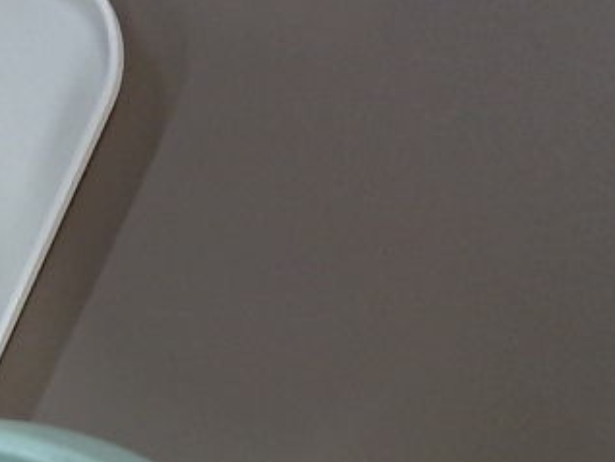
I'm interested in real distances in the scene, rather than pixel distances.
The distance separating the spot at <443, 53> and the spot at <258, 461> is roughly 14.4 cm.
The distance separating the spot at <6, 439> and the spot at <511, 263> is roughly 16.3 cm.
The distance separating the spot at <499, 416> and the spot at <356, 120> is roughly 10.3 cm.
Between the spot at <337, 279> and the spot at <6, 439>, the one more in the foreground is the spot at <6, 439>.
